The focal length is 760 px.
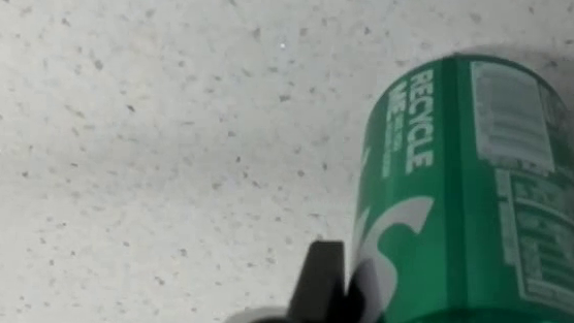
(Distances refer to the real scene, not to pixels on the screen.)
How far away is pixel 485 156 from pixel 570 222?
0.023m

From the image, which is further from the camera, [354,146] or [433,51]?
[354,146]

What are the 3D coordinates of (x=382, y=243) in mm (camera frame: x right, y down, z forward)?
(20, 17, 155)

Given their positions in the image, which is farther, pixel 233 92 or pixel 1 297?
pixel 1 297

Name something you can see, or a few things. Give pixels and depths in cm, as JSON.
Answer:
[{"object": "speckled white tabletop", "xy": [59, 77], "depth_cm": 24.2}, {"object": "green metal drink can", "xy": [482, 201], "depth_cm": 15.1}]

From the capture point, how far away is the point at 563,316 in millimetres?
129

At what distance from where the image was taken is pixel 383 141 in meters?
0.186

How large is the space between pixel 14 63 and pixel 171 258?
0.084 meters

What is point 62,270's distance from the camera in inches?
11.60

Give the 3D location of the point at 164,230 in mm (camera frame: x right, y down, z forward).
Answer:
(-43, 25, 268)

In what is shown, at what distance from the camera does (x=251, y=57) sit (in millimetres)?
220

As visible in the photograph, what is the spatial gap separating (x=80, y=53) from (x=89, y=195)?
0.056 meters

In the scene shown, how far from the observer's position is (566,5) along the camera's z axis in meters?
0.188

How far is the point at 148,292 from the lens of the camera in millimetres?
289

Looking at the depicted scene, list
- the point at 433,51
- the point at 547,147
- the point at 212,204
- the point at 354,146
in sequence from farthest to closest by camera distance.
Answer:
the point at 212,204 > the point at 354,146 > the point at 433,51 > the point at 547,147

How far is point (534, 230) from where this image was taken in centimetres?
14.5

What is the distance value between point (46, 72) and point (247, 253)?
3.45 inches

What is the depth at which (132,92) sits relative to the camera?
238 mm
